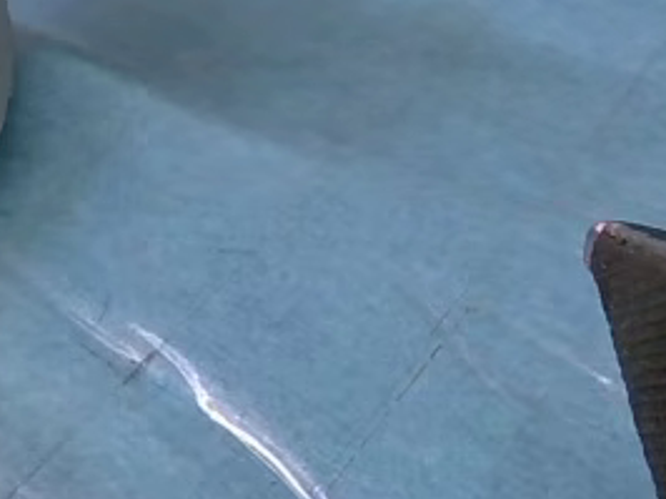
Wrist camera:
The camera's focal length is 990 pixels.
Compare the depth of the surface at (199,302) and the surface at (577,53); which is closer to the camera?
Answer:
The surface at (199,302)
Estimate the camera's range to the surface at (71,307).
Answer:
6 in
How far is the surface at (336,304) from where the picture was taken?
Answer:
6 in
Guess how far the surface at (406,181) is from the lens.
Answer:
7 in
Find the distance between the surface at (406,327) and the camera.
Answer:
6 in
